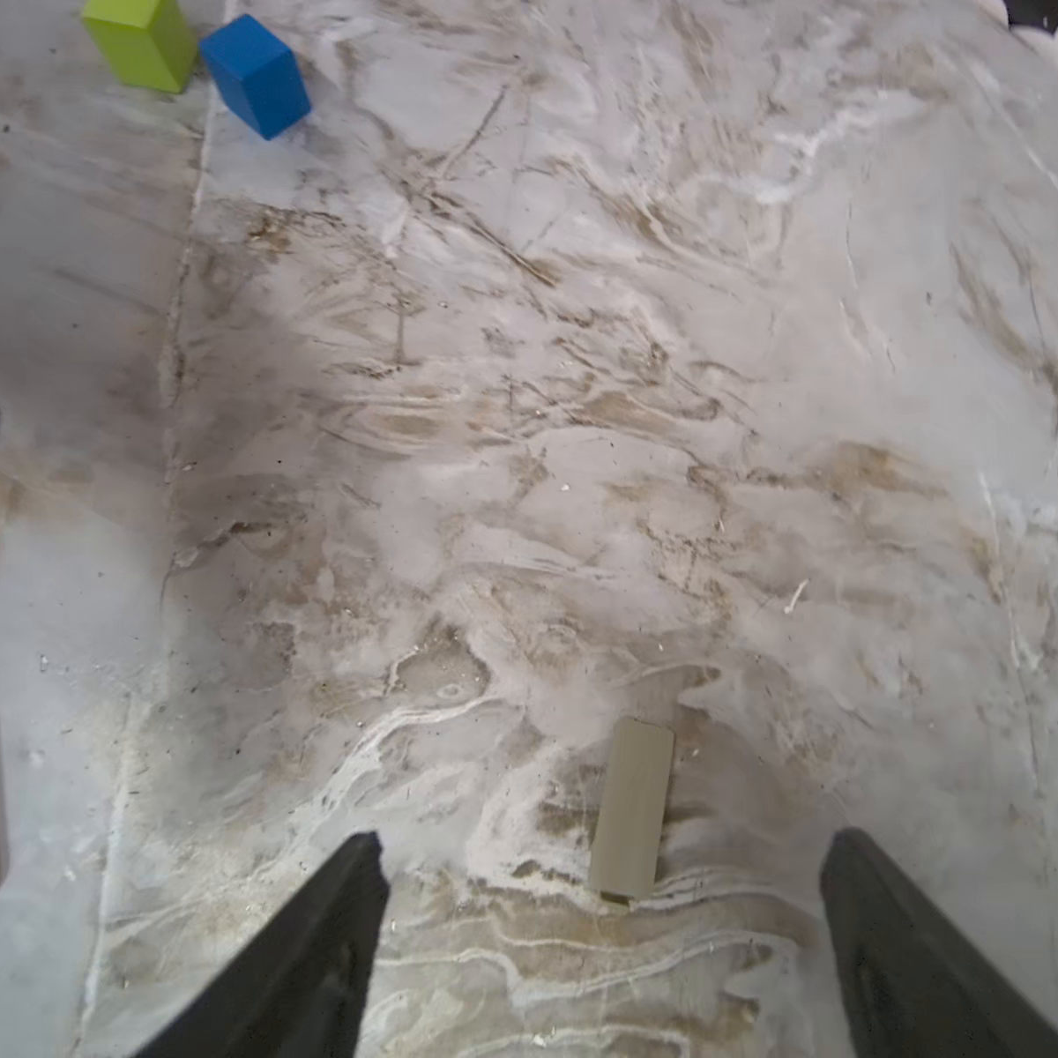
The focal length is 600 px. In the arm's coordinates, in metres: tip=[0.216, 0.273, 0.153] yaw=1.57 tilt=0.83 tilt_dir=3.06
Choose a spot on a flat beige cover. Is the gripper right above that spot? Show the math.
Flat beige cover: pixel (634, 805)
Where the gripper would land: (565, 805)
Error right in the picture: about 0.026 m
Error up in the picture: about -0.001 m
Picture right, in the arm's axes = (cos(yaw), sin(yaw)) = (cos(1.57), sin(1.57)) = (0.001, 1.000)
Picture up, in the arm's axes = (-sin(yaw), cos(yaw)) = (-1.000, 0.001)
Move = error right * picture right + error up * picture up = 0.026 * (0.001, 1.000) + (-0.001) * (-1.000, 0.001) = (0.001, 0.026) m
New position = tip + move = (0.216, 0.273) + (0.001, 0.026) = (0.217, 0.299) m
Distance to move = sqrt(0.001^2 + 0.026^2) = 0.026 m
Lined up (within 0.02 m)? 0.026 >= 0.02, so no
